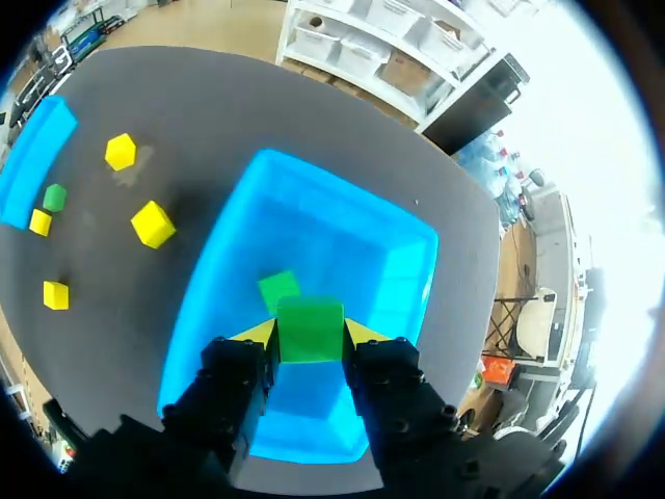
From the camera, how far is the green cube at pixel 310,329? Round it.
It's roughly 10 cm from the lens.
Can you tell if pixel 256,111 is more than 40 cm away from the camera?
No.
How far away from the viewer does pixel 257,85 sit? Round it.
About 24 cm.
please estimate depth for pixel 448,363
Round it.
Roughly 23 cm from the viewpoint.
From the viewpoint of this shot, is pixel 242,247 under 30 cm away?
Yes.
